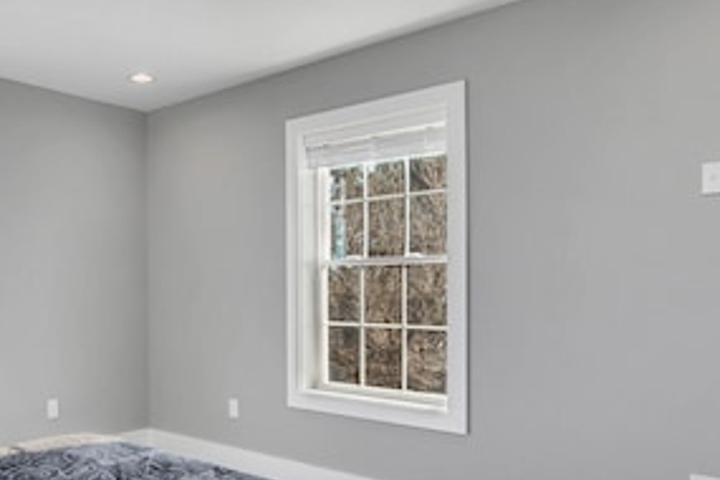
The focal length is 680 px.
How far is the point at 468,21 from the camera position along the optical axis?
3.58 meters

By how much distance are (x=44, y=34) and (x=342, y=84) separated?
1.65 meters

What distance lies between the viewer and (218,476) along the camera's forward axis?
1.95m

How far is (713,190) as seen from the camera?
3.01m

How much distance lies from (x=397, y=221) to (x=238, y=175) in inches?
43.7

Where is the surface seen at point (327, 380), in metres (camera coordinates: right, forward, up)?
(-0.23, 4.14, -0.86)

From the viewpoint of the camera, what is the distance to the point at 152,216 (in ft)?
15.7

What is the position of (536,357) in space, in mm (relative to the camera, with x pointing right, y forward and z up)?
(758, 3339, -546)

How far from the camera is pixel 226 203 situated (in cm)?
440

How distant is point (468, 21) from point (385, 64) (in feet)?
1.57

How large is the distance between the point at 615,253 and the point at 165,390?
3.00 m

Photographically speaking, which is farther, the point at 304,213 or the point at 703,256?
the point at 304,213

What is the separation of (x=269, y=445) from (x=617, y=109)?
8.52ft

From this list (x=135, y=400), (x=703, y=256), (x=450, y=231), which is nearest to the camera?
(x=703, y=256)

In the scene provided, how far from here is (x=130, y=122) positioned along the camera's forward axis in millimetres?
4725

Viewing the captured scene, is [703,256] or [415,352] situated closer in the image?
[703,256]

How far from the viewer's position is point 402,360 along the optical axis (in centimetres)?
387

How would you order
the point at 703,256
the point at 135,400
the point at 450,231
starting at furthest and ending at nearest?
the point at 135,400 > the point at 450,231 > the point at 703,256

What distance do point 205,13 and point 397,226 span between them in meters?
1.54

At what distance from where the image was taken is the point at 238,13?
326 cm

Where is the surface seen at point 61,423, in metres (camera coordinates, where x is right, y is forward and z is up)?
(-1.95, 4.08, -1.20)

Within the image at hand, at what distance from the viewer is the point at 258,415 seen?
166 inches

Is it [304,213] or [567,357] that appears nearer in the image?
[567,357]
